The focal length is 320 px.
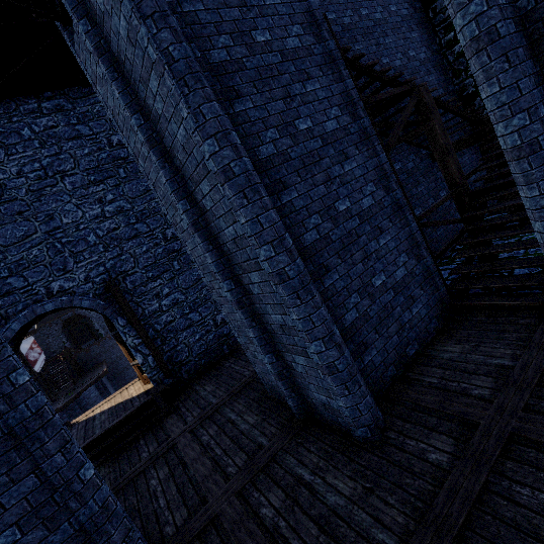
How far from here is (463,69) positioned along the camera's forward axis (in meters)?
10.7

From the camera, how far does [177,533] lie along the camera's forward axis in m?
5.11

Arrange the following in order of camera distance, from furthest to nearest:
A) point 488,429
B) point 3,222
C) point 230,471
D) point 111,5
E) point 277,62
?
point 3,222 > point 230,471 > point 277,62 > point 111,5 > point 488,429

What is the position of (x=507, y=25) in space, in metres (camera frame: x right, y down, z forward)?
(2.96, -3.10, 3.78)

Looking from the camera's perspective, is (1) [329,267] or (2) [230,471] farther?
(2) [230,471]

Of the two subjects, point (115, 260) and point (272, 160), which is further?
point (115, 260)

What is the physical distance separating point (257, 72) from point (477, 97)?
992cm

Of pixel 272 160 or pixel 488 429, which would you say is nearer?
pixel 488 429

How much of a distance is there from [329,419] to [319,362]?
1.43 m

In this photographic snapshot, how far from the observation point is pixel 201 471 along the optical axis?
6.18 meters

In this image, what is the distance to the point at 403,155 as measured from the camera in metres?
9.44

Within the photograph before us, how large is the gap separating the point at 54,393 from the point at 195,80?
34457 mm

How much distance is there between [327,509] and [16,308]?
30.9 ft

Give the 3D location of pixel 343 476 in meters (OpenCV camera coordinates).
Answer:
(0.99, 2.79, 4.46)

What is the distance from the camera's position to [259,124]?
491 centimetres

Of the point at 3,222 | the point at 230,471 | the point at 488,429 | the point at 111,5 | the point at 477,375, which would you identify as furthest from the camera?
the point at 3,222

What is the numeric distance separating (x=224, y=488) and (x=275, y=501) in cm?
112

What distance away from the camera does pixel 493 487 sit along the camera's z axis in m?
3.33

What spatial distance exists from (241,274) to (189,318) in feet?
21.7

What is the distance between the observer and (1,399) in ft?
13.3

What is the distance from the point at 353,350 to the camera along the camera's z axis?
5.33m

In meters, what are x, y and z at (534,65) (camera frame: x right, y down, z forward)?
(3.54, -2.79, 4.04)

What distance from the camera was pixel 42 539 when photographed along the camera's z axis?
13.6ft
